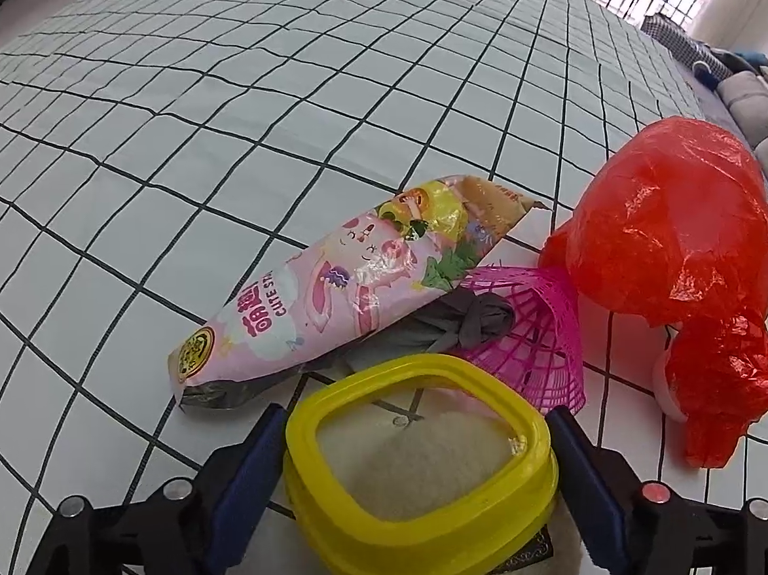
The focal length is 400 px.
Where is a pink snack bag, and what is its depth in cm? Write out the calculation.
Position in the image: (347, 286)
Edge pixels: (322, 237), (376, 333)
Size in the image = sqrt((376 - 322)^2 + (333 - 237)^2) = 110 px
Physical size: about 3.4 cm
Depth = focal length * physical size / size in the image = 400 * 3.4 / 110 = 12.4 cm
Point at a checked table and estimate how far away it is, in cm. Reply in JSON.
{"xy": [222, 97], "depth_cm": 19.7}
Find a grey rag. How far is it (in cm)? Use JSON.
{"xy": [471, 319], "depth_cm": 14.1}
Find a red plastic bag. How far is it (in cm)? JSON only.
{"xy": [674, 234], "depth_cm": 10.4}
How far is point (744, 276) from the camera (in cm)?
10.4
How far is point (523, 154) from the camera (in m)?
0.23
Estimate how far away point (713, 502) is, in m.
0.14
